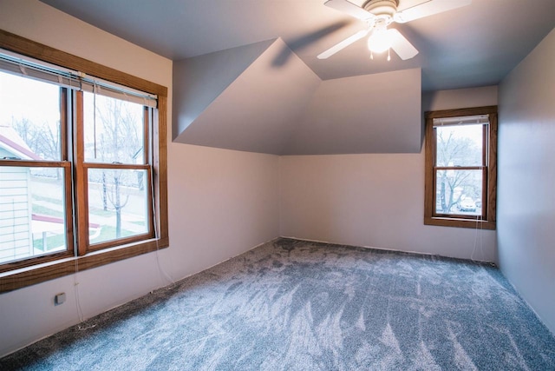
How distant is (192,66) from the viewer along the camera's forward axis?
293cm

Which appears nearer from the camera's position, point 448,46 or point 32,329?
point 32,329

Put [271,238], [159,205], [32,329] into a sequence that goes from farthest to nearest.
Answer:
[271,238] → [159,205] → [32,329]

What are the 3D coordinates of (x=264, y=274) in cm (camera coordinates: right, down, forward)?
(-16, 106, 337)

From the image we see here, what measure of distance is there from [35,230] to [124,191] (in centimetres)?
76

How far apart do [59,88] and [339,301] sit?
3.00m

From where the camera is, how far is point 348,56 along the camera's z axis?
278cm

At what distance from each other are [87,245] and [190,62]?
1991 mm

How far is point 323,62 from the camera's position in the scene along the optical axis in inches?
117

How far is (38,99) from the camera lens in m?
2.11

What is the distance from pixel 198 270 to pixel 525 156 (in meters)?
3.70

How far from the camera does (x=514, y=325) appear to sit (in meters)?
2.27

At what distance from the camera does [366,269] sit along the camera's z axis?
3.54 m

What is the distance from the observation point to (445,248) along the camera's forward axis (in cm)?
409

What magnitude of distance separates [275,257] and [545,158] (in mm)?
3081

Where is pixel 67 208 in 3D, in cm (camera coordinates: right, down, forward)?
(-169, 18, 227)

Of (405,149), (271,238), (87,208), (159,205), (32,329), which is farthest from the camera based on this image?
(271,238)

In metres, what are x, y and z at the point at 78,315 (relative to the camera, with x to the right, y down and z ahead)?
(-1.60, 1.05, 2.27)

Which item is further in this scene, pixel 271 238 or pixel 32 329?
pixel 271 238

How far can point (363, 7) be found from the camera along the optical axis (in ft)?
6.33

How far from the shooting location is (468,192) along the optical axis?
401 cm

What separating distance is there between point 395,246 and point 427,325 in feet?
7.28

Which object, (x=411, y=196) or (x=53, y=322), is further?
(x=411, y=196)
